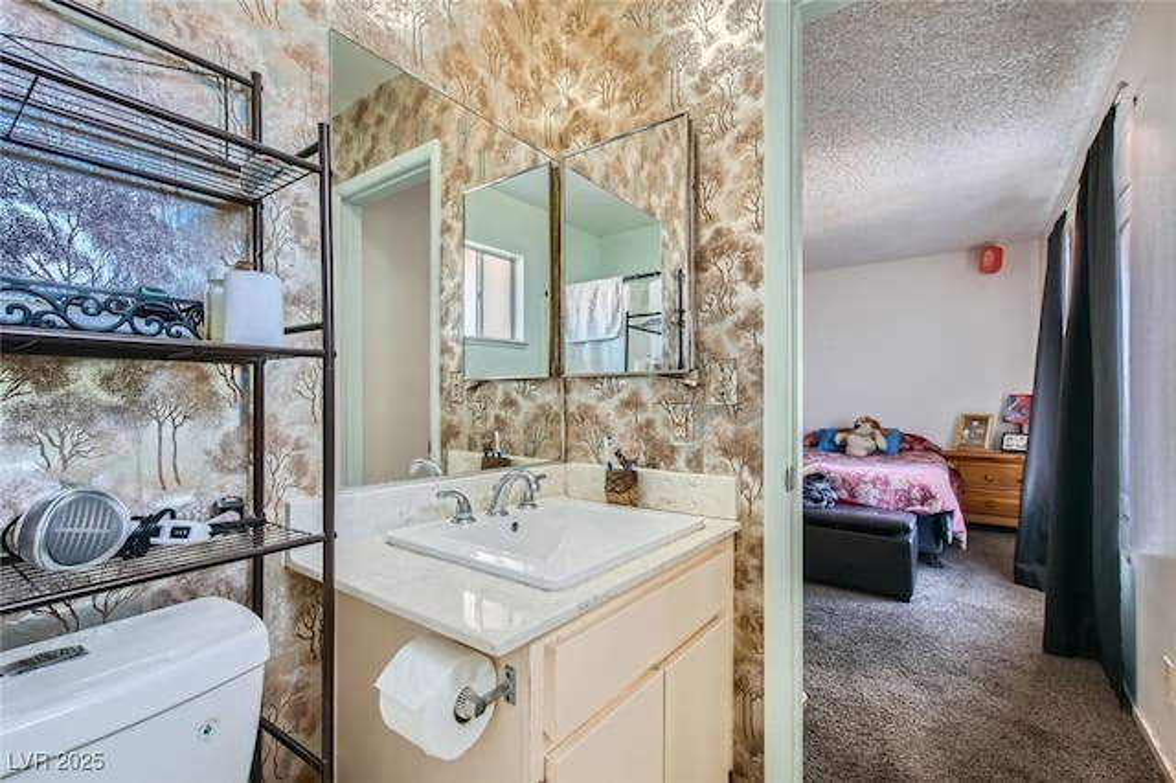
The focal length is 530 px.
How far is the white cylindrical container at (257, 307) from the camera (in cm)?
85.9
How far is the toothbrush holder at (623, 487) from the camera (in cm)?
159.9
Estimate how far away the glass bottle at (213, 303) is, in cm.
85.5
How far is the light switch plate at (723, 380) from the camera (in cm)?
147.9
